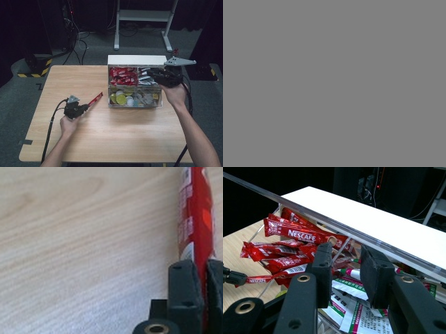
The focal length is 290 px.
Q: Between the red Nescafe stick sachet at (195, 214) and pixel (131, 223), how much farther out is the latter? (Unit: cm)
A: approximately 4.4 cm
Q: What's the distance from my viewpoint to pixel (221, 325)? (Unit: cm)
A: approximately 7.0 cm
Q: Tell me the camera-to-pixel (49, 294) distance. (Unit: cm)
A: approximately 13.9 cm
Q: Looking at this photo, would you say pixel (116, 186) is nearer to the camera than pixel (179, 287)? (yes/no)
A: no
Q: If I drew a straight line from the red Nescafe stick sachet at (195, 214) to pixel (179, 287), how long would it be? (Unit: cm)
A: approximately 5.0 cm
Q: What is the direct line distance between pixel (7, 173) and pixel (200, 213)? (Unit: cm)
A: approximately 12.0 cm
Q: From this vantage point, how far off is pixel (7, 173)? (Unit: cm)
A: approximately 18.6 cm
